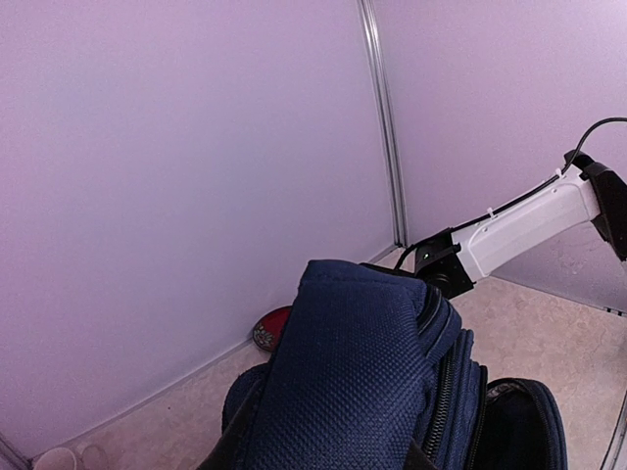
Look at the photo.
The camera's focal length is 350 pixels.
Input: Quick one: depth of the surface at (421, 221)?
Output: about 97.9 cm
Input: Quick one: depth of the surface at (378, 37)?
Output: about 81.1 cm
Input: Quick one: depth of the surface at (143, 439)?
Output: about 51.2 cm
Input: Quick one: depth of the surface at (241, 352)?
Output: about 71.5 cm
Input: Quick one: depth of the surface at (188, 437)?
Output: about 51.5 cm
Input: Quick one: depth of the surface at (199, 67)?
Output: about 56.0 cm
